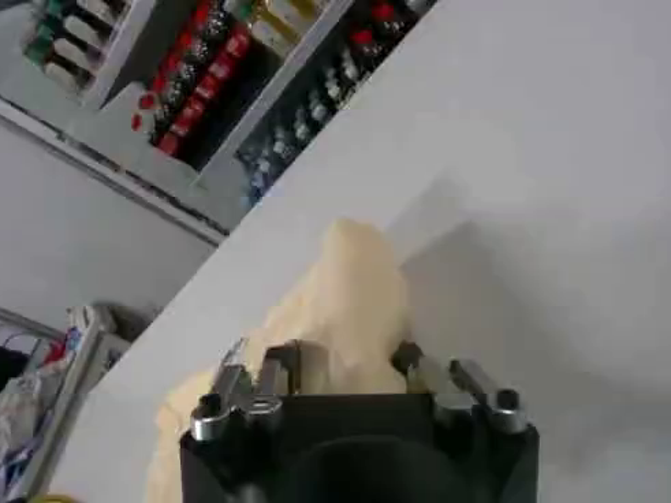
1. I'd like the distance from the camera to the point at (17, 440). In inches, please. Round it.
38 inches
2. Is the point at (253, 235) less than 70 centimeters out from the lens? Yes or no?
yes
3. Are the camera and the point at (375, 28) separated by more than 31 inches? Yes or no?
yes
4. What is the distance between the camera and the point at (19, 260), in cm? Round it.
238 centimeters
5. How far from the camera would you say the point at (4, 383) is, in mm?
1310 millimeters
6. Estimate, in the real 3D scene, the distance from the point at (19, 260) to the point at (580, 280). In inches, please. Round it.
112 inches
